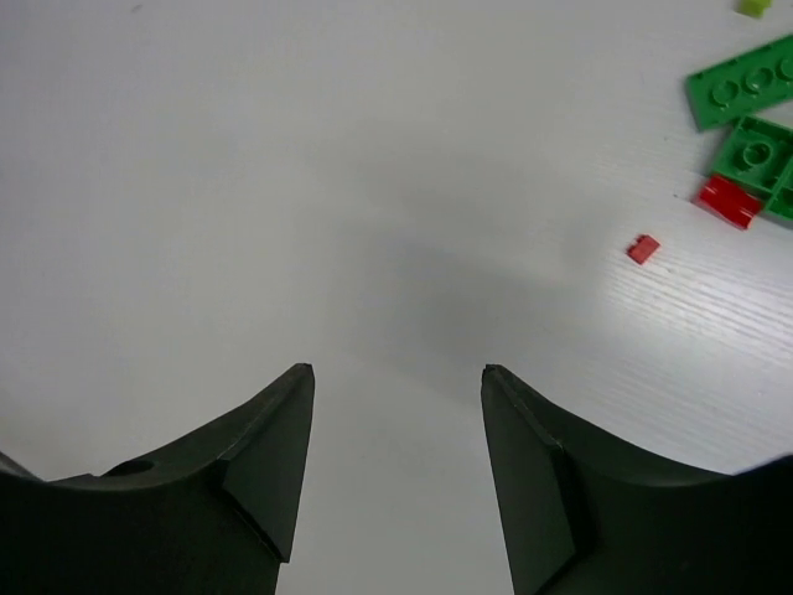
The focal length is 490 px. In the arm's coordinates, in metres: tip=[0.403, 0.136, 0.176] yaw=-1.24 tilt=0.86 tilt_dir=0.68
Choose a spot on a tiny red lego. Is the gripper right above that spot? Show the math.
Tiny red lego: at (646, 244)
Spot straight below the gripper: (503, 317)
Error right in the picture ≈ 0.085 m
Error up in the picture ≈ 0.046 m
Picture right, in the arm's axes = (cos(yaw), sin(yaw)) = (cos(-1.24), sin(-1.24)) = (0.325, -0.946)
Picture up, in the arm's axes = (-sin(yaw), cos(yaw)) = (0.946, 0.325)
Move = error right × picture right + error up × picture up = 0.085 × (0.325, -0.946) + 0.046 × (0.946, 0.325) = (0.071, -0.065) m
Goal = tip + move = (0.403, 0.136) + (0.071, -0.065) = (0.474, 0.071) m
Distance to move = √(0.071² + (-0.065)²) = 0.096 m
Lined up (within 0.02 m)? 0.096 ≥ 0.02, so no
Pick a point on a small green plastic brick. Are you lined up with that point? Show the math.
Small green plastic brick: at (752, 81)
Spot straight below the gripper: (503, 317)
Error right in the picture ≈ 0.134 m
Error up in the picture ≈ 0.133 m
Picture right, in the arm's axes = (cos(yaw), sin(yaw)) = (cos(-1.24), sin(-1.24)) = (0.325, -0.946)
Picture up, in the arm's axes = (-sin(yaw), cos(yaw)) = (0.946, 0.325)
Move = error right × picture right + error up × picture up = 0.134 × (0.325, -0.946) + 0.133 × (0.946, 0.325) = (0.169, -0.084) m
Goal = tip + move = (0.403, 0.136) + (0.169, -0.084) = (0.572, 0.052) m
Distance to move = √(0.169² + (-0.084)²) = 0.189 m
Lined up (within 0.02 m)? 0.189 ≥ 0.02, so no
